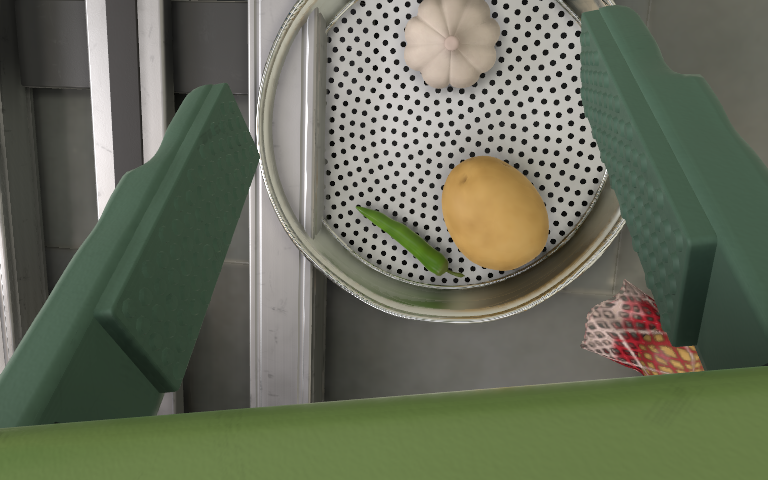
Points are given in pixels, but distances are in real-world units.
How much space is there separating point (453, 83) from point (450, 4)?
43 millimetres

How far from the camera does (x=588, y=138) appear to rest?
365mm

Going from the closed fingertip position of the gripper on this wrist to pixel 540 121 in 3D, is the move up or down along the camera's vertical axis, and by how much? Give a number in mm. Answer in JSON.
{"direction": "up", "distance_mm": 36}

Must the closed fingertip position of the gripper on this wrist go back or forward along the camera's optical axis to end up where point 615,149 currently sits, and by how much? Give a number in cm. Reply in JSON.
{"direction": "back", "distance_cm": 3.6}

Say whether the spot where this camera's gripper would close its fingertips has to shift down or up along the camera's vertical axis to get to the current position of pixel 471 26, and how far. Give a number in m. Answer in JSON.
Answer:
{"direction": "up", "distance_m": 0.081}

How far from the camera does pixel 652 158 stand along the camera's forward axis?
0.279ft

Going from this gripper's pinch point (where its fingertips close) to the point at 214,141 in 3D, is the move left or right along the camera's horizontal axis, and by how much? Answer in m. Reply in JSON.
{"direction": "left", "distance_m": 0.041}

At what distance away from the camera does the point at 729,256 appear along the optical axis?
6.9cm

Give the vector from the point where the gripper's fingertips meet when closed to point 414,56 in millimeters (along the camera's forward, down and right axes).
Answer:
(204, -69, 13)

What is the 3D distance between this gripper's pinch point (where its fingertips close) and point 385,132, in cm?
24.6

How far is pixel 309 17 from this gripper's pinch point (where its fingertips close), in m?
0.240

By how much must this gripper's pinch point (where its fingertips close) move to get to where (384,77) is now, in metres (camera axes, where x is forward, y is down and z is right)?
(0.238, -0.066, -0.005)

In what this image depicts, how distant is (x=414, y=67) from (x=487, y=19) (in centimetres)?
4.9

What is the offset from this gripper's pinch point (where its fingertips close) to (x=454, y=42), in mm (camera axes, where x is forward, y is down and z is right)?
(177, -68, 33)

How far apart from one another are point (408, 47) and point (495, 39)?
5.0cm

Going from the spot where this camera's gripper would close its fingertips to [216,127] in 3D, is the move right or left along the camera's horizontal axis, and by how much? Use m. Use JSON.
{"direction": "left", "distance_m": 0.041}

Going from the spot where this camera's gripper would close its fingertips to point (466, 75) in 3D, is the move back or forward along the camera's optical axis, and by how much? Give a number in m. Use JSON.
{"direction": "forward", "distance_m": 0.201}

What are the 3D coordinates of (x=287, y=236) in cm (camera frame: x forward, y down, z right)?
(38.5, -0.2, -6.2)

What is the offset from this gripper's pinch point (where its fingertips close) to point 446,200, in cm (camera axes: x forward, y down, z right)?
(21.0, 1.4, 3.2)

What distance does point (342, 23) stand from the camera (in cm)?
37.7
